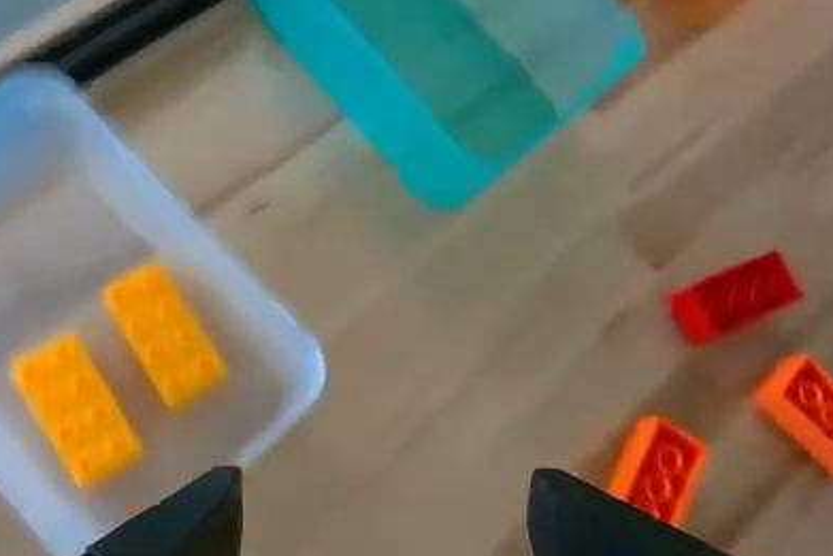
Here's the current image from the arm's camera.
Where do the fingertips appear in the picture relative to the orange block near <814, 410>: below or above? Below.
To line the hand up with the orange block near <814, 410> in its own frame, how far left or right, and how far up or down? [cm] right: 24.9 / down: 8.5
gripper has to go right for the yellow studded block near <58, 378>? Nope.
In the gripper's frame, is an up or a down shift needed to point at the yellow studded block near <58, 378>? down
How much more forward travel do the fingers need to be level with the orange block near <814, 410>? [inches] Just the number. 9.8
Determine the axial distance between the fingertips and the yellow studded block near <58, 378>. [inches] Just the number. 7.6
